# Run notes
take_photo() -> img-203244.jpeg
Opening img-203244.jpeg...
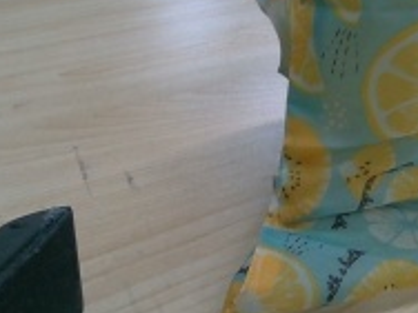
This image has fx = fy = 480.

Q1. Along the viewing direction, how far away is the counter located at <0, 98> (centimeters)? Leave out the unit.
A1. 31.8

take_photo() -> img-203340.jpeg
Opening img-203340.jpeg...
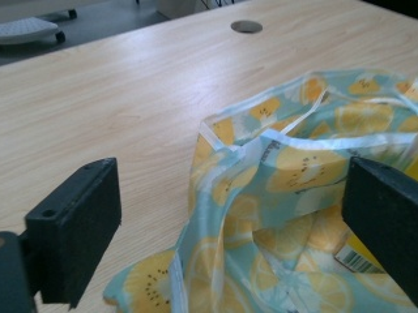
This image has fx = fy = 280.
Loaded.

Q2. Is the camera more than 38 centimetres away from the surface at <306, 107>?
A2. No

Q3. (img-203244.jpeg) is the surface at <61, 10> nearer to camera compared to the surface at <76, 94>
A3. No

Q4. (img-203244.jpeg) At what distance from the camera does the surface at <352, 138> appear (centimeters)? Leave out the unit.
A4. 17.3

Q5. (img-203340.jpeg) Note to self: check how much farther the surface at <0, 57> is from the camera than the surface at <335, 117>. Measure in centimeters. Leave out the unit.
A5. 126.6

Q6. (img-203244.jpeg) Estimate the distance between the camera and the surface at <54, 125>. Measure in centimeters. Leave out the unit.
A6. 29.6

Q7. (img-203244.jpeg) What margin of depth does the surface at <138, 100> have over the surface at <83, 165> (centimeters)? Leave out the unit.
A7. 4.8

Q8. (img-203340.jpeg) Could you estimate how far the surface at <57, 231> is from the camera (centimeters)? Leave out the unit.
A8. 6.1

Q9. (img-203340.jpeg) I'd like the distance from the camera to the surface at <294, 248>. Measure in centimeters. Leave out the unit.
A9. 19.2

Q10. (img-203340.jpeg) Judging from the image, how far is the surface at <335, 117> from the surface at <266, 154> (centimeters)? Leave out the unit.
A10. 10.0

